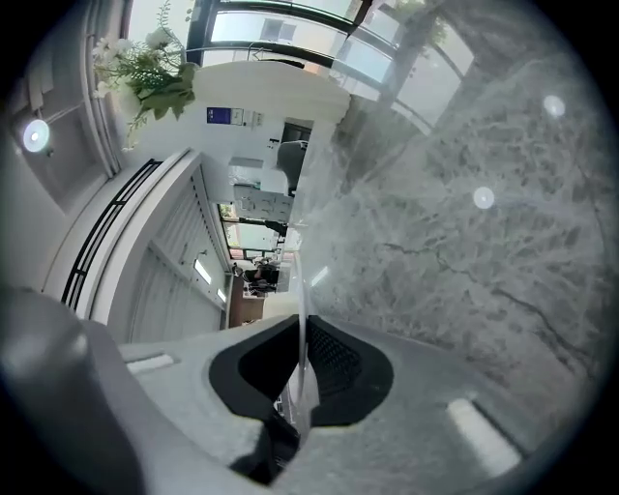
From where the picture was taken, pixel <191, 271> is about 109.3 inches away.
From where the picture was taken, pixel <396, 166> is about 3.6 inches away.
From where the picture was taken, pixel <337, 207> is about 7.1 inches away.
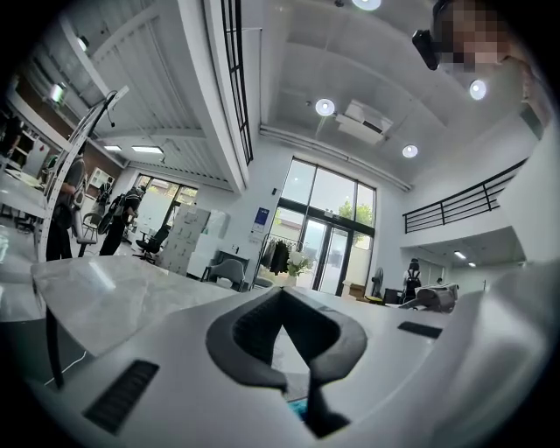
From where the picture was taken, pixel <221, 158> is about 86.5 inches away.
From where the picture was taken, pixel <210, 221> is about 122.3 inches away.
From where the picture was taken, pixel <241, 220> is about 138.6 inches away.
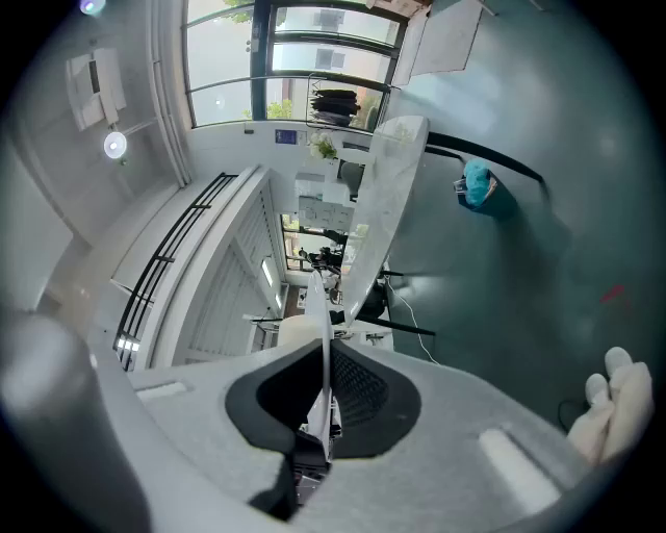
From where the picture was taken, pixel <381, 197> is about 25.1 inches away.
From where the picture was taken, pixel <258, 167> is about 126.2 inches away.
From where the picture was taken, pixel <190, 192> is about 116.1 inches away.
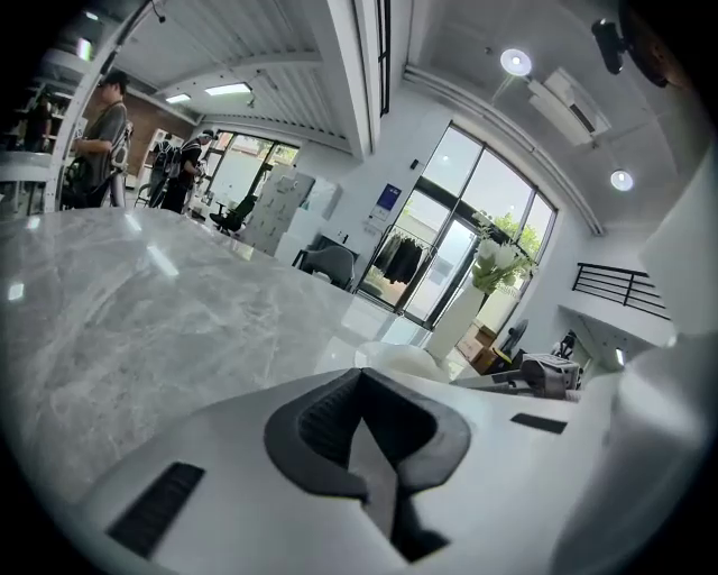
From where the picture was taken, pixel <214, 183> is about 130.8 inches away.
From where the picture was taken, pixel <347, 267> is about 61.2 inches away.
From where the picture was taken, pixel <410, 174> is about 108.9 inches away.
